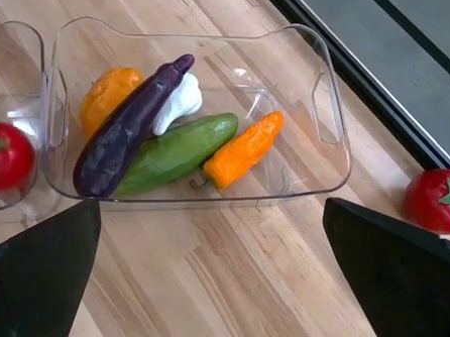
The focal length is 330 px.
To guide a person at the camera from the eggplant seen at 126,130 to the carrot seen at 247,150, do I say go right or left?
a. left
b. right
b. right

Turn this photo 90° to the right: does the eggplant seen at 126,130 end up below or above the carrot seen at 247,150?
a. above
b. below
a. above

